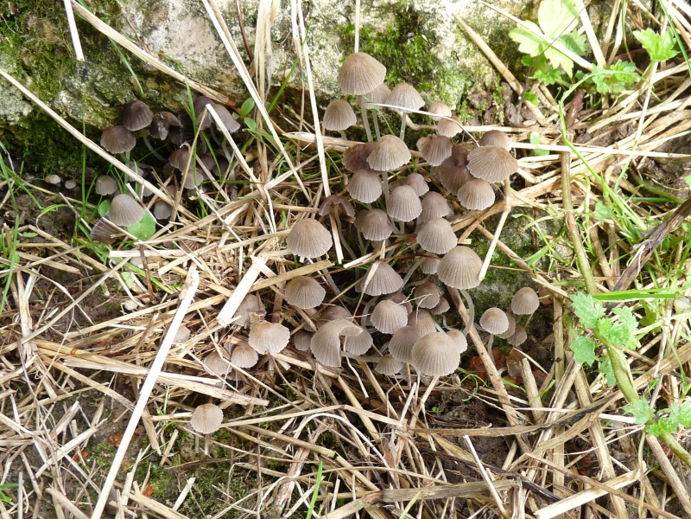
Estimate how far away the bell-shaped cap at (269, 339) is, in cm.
31.5
